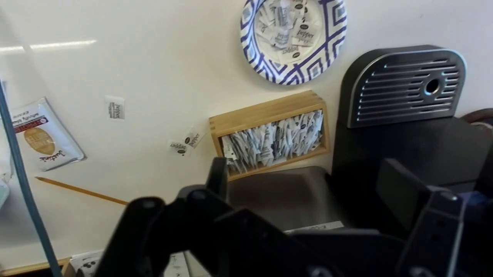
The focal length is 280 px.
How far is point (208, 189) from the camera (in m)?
0.121
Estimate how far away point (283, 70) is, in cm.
42.2
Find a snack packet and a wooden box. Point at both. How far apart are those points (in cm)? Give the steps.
Snack packet: at (47, 142), depth ≈ 42.1 cm
Wooden box: at (272, 110), depth ≈ 42.9 cm
Gap in the image plane ≈ 34.0 cm
Depth gap = 42.9 - 42.1 = 0.8 cm
Straight-line distance = √(gap in the image plane² + depth gap²) = √(34.0² + 0.8²) = 34.0 cm
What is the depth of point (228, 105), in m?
0.454
